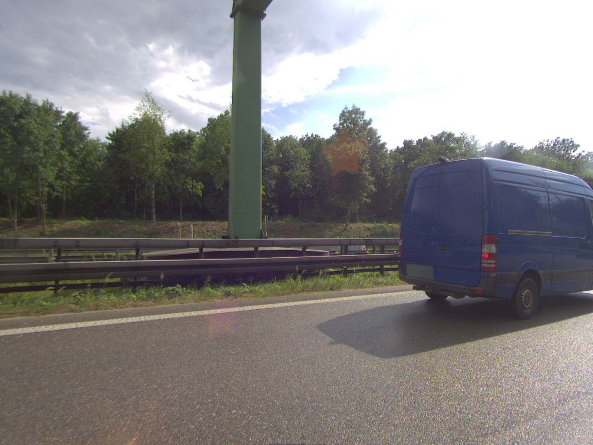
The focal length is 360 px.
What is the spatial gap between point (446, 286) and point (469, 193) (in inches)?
55.6

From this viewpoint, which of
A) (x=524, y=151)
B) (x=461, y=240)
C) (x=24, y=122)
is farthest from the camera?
(x=524, y=151)

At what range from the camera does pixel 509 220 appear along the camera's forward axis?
595cm

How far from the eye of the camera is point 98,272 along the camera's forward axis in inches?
266

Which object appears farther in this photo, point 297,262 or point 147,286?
point 297,262

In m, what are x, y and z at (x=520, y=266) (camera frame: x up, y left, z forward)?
(-0.71, -3.76, 6.08)

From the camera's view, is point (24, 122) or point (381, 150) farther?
point (381, 150)

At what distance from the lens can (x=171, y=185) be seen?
5177cm

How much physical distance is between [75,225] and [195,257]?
153 ft

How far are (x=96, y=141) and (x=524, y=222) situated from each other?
223ft

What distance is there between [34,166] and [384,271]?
4759cm

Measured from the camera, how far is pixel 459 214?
18.1 ft

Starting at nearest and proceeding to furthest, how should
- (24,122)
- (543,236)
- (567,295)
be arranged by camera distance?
(543,236)
(567,295)
(24,122)

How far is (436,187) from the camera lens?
19.3 ft

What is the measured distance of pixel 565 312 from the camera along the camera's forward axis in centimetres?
635

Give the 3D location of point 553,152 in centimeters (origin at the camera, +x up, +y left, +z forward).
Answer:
(1267, -4883, 6903)

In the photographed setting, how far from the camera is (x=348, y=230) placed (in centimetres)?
4921

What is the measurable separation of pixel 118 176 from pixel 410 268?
202 feet

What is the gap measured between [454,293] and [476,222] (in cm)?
108

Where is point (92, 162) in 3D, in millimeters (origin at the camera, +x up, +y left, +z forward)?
(9549, 33552, 60550)

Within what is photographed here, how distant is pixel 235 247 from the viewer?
8.59 metres

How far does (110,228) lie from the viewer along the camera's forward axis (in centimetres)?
4639

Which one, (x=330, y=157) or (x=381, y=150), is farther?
(x=381, y=150)
